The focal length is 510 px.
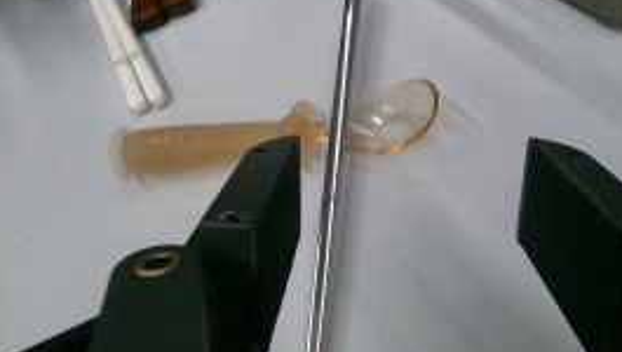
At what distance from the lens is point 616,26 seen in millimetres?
178

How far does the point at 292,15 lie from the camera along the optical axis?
239 mm

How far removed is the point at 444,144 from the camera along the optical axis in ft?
0.596

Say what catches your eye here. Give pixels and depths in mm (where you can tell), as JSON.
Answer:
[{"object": "orange spoon", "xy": [264, 137]}, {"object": "rod", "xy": [332, 172], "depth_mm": 184}, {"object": "white chopsticks", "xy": [106, 17], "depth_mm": 276}]

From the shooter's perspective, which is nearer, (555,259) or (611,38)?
(555,259)

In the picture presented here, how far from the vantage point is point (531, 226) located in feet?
0.327

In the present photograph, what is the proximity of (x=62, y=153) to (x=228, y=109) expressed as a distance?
8.1cm

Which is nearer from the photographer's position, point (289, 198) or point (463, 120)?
point (289, 198)

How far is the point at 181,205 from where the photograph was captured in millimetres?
207

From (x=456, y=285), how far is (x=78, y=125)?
0.612ft

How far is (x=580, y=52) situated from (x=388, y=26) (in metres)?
0.079

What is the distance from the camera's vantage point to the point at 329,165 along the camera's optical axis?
0.608ft

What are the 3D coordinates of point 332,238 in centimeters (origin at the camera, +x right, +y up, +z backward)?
(0.8, -2.1, -17.8)

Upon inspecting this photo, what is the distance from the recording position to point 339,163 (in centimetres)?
18.6

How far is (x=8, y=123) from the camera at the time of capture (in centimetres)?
26.4

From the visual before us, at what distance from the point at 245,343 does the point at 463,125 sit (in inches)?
5.15

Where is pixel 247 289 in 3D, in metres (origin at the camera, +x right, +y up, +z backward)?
(-0.009, -0.016, -0.076)

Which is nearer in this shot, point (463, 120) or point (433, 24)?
point (463, 120)
